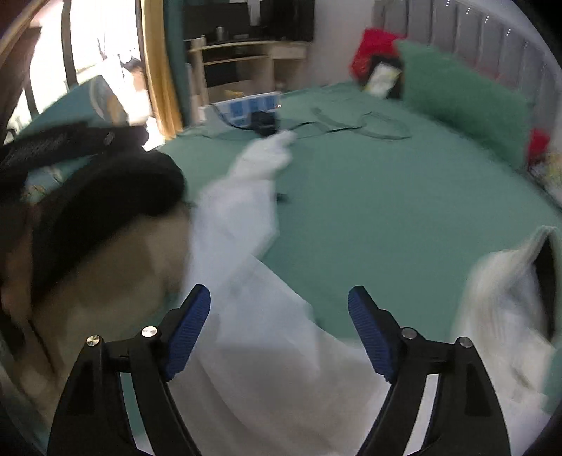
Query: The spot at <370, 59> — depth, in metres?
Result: 0.762 metres
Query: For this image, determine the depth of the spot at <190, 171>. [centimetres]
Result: 32.1 centimetres
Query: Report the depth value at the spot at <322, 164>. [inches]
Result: 12.9 inches
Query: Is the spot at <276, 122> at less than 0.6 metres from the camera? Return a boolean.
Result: true
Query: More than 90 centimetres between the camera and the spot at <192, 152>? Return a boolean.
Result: false
